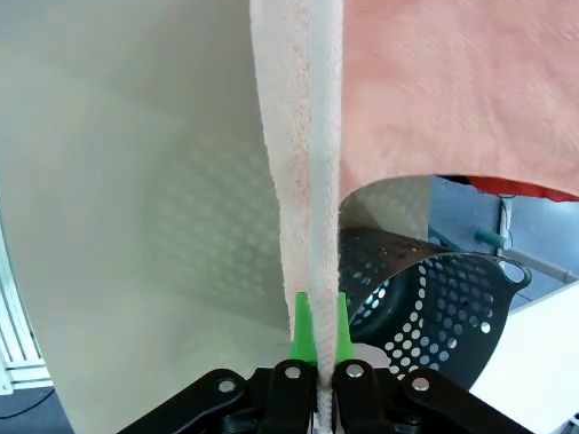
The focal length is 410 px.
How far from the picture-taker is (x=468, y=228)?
1.934 metres

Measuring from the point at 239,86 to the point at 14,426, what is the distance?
5.967 feet

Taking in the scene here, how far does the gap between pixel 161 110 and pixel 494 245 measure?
75.14 inches

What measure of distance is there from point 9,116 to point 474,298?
2.041ft

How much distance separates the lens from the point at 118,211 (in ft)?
1.540

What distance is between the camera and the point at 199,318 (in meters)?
0.537

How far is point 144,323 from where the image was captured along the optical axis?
51.3 cm

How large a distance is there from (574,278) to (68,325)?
74.24 inches

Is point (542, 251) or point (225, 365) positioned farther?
point (542, 251)

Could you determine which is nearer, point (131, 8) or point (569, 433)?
point (131, 8)

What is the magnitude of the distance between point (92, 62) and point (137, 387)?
1.430 ft

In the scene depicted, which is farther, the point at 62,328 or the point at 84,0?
the point at 62,328

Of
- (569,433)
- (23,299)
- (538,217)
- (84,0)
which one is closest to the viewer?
(84,0)

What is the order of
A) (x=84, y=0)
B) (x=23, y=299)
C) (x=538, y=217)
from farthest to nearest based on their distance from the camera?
(x=538, y=217)
(x=23, y=299)
(x=84, y=0)

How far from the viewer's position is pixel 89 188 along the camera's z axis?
451 mm

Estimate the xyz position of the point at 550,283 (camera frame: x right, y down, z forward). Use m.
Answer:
(1.450, 0.373, 1.957)

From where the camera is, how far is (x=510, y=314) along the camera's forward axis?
77.9cm

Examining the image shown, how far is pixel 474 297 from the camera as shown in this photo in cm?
49.8

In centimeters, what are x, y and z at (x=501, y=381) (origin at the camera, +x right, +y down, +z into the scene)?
(49.7, 39.1, 83.0)

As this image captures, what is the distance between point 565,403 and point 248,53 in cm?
135.2

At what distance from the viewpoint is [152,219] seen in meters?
0.486

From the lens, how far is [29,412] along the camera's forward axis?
54.46 inches

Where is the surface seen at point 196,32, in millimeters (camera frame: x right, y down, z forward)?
(-112, -217, 448)
